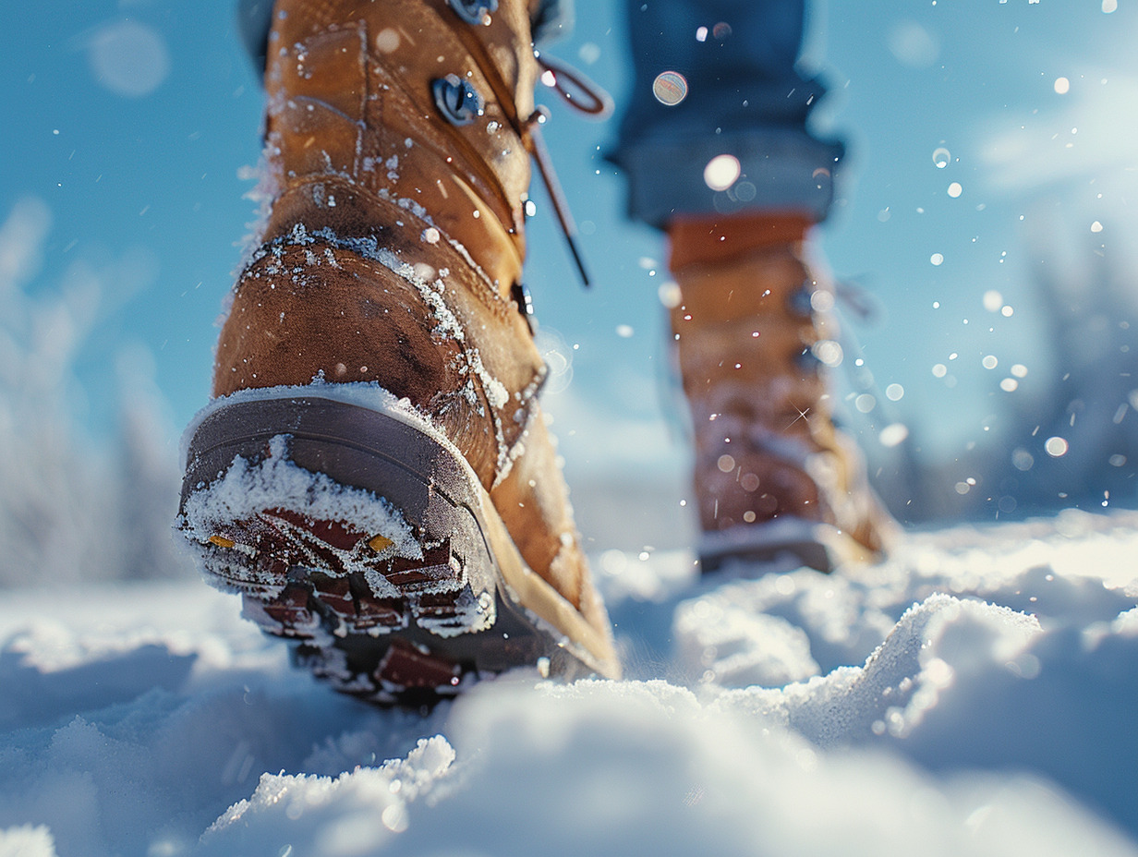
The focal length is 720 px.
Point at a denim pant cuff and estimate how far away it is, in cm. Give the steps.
Position in the image: (755, 187)
Edges: (629, 180), (837, 164)
Apparent span = √((837 - 629)² + (180 - 164)²) = 209 px
True span ≈ 13.3 cm
Distance from the camera = focal length × true span / apparent span = 720 × 13.3 / 209 = 45.8 cm
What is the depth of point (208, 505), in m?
0.176
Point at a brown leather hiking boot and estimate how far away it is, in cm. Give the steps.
Position in the image: (764, 398)
Edges: (722, 221), (801, 562)
Apparent span = √((801 - 722)² + (562 - 221)²) = 350 px
True span ≈ 21.9 cm
Distance from the camera = focal length × true span / apparent span = 720 × 21.9 / 350 = 45.1 cm
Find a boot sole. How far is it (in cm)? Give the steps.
Position in the image: (370, 549)
Edges: (189, 429), (612, 675)
Apparent span = √((612 - 189)² + (675 - 429)²) = 489 px
True span ≈ 12.5 cm
Distance from the camera = focal length × true span / apparent span = 720 × 12.5 / 489 = 18.4 cm
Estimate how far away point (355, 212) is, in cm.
21.0
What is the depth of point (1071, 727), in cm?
12.8
